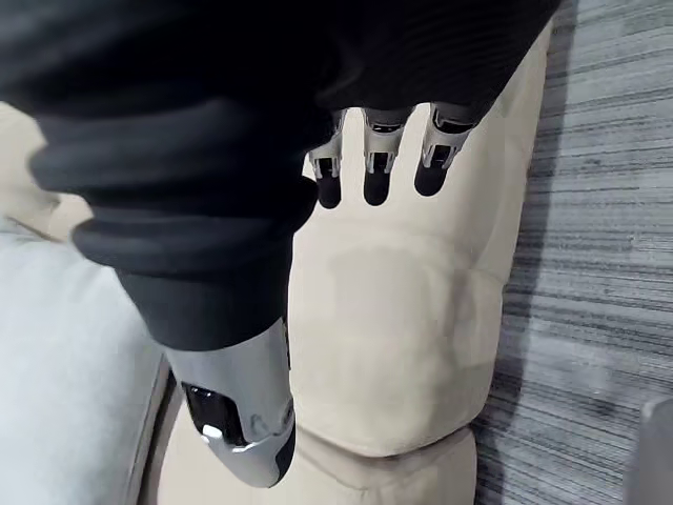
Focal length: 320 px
Looking at this photo, is the spot at <595, 97> or the spot at <29, 38> farther from where the picture was taken? -> the spot at <595, 97>
Looking at this photo, is the spot at <331, 332> or the spot at <262, 341> farther from where the picture was taken? -> the spot at <331, 332>
Looking at this photo, is the spot at <331, 190> or the spot at <240, 437> farther from where the picture was taken? -> the spot at <331, 190>
does the spot at <236, 466> exceed 0.1 m in distance from the camera -> no
If you stretched a string from the spot at <595, 97> straight to the spot at <236, 466>, how long would it be (meters)? -> around 0.769 m
How much distance lies between the spot at <29, 38> and the spot at <331, 332>, point to point (meters)? -> around 0.277 m
